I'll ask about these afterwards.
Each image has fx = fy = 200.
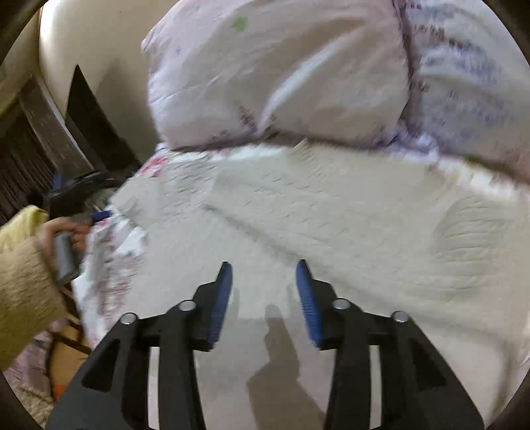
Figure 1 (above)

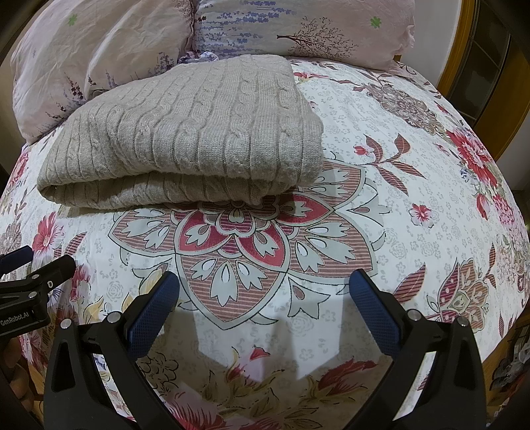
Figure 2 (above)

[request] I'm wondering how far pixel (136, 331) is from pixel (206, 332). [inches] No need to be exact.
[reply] 2
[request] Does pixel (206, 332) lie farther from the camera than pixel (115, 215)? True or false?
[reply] false
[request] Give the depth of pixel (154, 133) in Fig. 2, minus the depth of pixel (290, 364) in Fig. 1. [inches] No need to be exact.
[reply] -2
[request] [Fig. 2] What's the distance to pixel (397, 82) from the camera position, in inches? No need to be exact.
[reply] 12
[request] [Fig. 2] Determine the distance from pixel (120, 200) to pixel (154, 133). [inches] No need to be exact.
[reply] 3
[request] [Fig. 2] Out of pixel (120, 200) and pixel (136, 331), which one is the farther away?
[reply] pixel (120, 200)
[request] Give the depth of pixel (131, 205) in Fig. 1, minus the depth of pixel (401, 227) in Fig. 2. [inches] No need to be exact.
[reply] 11
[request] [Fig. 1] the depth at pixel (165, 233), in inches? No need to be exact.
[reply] 12
